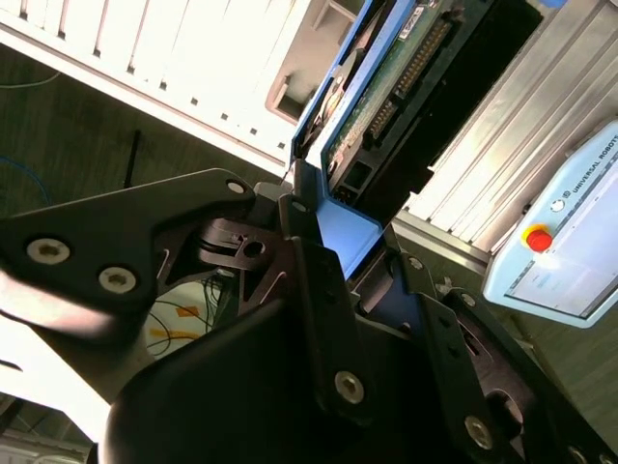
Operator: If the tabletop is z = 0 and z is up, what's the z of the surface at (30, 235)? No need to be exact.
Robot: 425 millimeters
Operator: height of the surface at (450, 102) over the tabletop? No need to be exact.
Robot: 363 millimeters
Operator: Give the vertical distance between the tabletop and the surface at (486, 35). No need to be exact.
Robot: 364 millimeters
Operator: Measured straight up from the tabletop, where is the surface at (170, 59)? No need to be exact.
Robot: 0 millimeters
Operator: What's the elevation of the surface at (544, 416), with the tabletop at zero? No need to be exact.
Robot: 428 millimeters
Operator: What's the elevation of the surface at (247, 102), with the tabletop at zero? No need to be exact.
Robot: 0 millimeters
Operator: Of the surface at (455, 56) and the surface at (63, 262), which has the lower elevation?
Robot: the surface at (455, 56)
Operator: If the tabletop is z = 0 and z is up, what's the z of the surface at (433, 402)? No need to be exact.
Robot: 434 millimeters
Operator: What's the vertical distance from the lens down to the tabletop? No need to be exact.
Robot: 482 millimeters
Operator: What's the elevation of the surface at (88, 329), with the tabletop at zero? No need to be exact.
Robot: 435 millimeters
